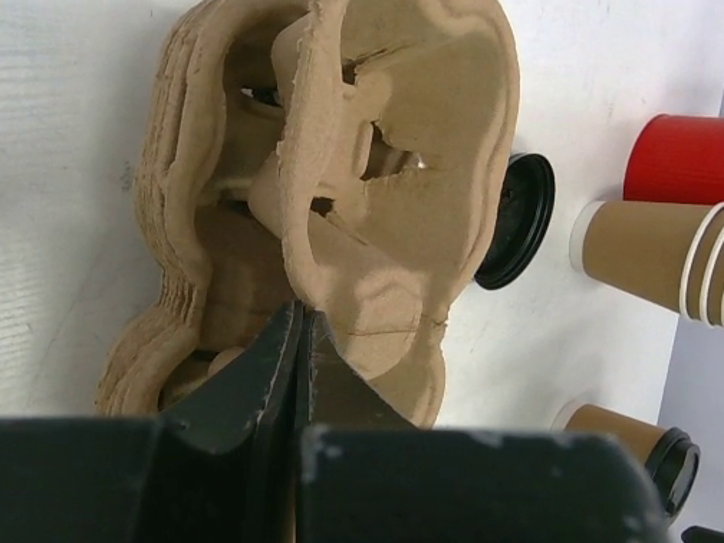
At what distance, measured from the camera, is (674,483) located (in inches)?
18.26

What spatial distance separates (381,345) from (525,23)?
27.4cm

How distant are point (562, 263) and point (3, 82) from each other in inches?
16.15

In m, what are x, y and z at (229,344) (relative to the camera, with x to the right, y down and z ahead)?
(-0.046, 0.025, 0.193)

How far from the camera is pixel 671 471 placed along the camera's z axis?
46.5cm

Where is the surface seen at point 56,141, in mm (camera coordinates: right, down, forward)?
(-112, -48, 198)

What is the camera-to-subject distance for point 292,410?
0.086 m

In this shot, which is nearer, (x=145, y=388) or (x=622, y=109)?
(x=145, y=388)

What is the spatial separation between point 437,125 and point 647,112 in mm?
387

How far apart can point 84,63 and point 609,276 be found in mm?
402

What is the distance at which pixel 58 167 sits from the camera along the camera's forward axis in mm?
200

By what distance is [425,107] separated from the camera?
7.64 inches

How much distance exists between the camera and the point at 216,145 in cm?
17.2

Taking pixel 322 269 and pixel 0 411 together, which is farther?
pixel 0 411

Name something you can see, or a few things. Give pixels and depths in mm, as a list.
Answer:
- stacked brown cups (648, 249): 420 mm
- red cup (706, 160): 462 mm
- pulp carrier (418, 148): 201 mm

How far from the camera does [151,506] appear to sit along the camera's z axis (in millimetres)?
35

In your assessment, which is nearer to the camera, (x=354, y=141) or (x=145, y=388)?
(x=145, y=388)

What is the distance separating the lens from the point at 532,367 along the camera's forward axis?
483 millimetres
